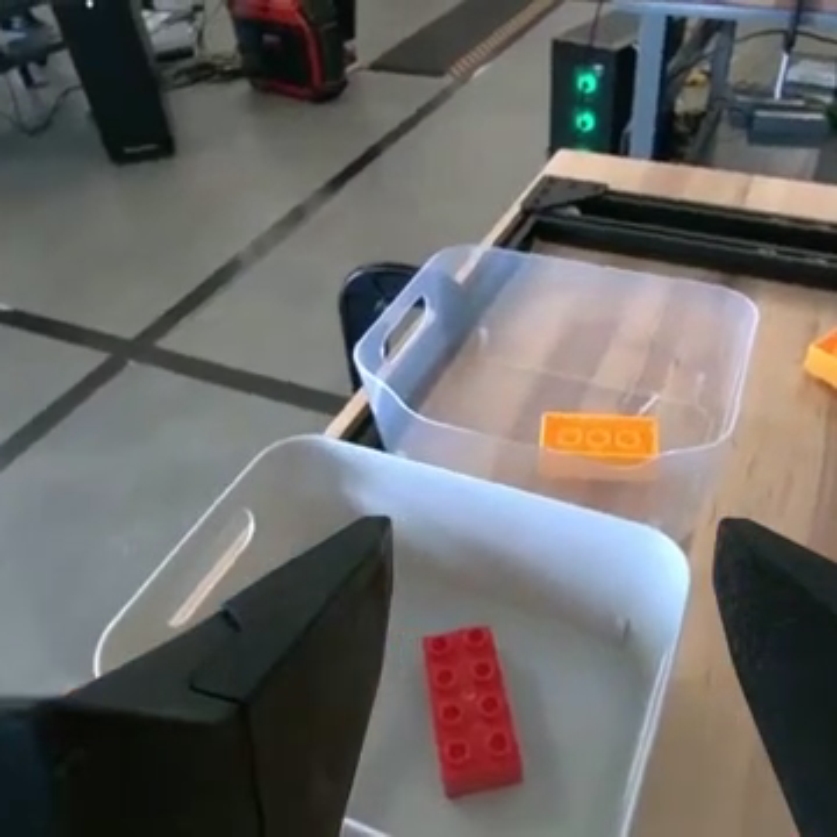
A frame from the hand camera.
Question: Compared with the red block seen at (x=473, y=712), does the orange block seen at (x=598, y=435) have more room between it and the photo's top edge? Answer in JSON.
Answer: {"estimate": "no"}

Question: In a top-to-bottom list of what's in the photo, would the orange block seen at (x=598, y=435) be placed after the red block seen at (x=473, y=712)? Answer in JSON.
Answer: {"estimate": "no"}

